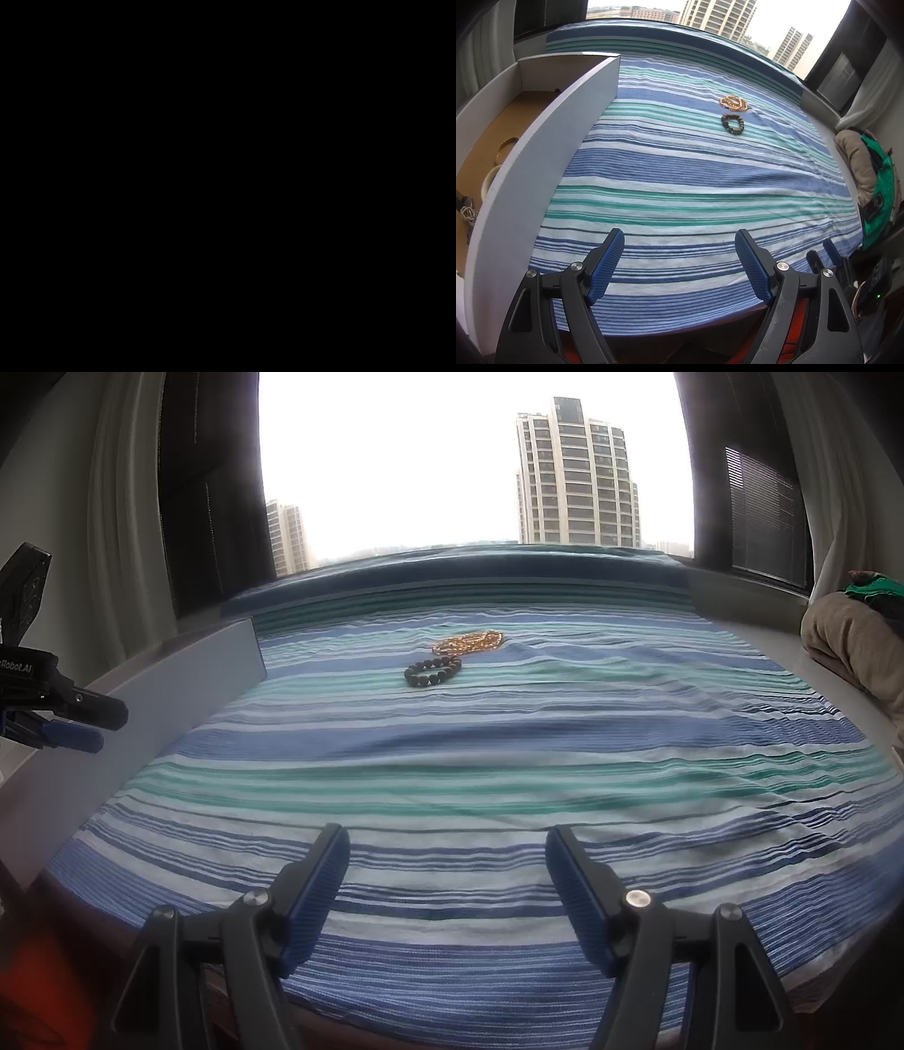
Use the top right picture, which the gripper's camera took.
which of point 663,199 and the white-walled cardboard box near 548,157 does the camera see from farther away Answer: Point 663,199
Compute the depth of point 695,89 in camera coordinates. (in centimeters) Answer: 42.3 cm
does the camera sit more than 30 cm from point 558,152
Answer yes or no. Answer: No
